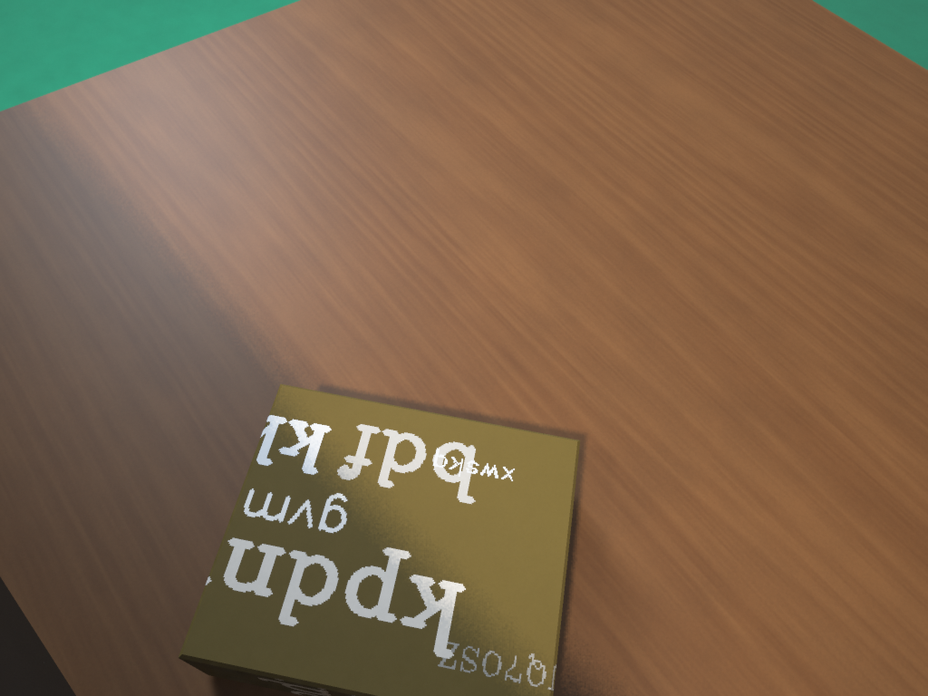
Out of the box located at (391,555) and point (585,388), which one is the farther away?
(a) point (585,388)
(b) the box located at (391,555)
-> a
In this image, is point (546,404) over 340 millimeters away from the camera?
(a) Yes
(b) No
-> b
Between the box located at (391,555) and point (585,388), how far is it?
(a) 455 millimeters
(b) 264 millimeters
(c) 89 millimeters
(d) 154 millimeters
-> c
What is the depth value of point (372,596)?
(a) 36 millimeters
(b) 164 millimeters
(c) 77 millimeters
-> b
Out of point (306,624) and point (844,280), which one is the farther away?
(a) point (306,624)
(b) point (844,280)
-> b
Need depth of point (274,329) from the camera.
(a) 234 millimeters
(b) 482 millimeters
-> a
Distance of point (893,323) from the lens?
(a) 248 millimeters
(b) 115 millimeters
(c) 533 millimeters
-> a
